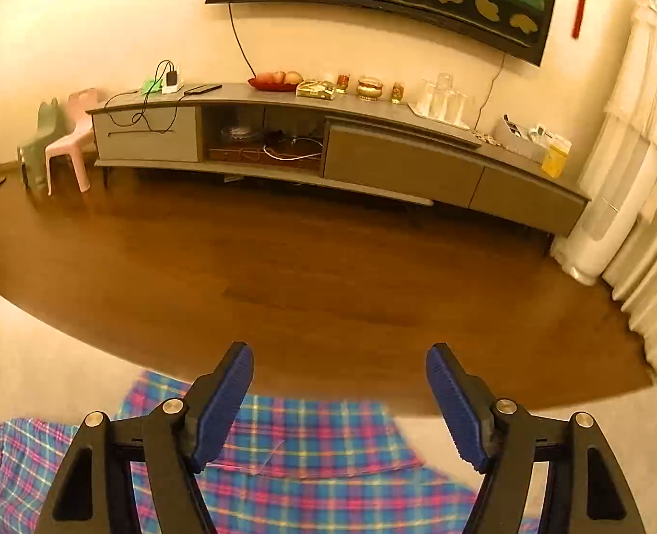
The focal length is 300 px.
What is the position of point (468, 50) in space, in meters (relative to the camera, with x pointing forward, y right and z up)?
(1.011, 0.647, 1.028)

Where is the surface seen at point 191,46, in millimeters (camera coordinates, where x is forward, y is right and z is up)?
(1019, -674, 1055)

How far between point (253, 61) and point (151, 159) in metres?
0.651

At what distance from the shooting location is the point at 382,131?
3.439ft

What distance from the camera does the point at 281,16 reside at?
956 mm

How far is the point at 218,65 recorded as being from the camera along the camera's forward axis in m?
1.108

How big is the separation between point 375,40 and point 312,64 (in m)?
0.310

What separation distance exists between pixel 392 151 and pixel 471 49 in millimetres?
718

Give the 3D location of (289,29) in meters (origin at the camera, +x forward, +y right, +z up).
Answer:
(1.004, -0.186, 1.056)

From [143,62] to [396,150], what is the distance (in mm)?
1368

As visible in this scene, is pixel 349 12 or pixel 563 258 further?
pixel 563 258

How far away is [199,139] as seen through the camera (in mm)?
1086

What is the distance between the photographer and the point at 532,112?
117.5 centimetres

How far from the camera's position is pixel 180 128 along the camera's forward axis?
3.421 feet

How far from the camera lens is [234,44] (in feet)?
3.411

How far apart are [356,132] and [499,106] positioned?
862mm

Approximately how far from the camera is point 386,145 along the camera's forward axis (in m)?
1.069

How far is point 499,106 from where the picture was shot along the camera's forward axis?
1.190 metres

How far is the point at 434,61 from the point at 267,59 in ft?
2.533
